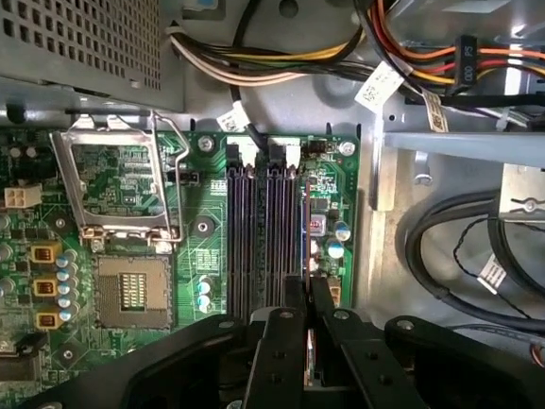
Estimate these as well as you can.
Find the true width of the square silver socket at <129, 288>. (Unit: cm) About 4.1 cm.
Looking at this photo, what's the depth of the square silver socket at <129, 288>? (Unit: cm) About 20.0 cm.
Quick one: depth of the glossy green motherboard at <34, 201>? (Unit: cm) About 18.7 cm.
